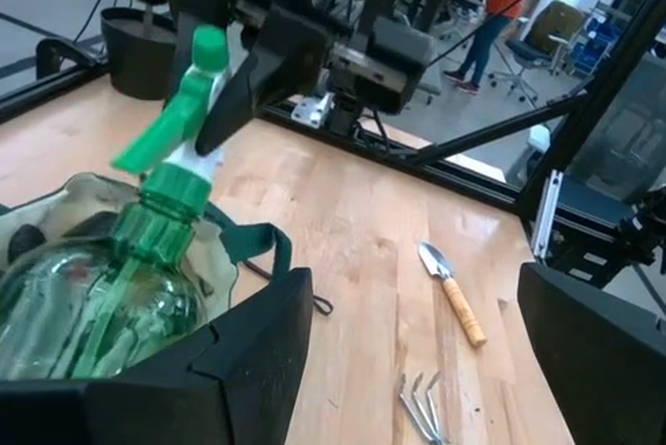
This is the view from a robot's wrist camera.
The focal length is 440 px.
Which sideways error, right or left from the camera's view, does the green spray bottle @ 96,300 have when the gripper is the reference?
left
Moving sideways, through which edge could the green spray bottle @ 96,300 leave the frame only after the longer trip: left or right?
right
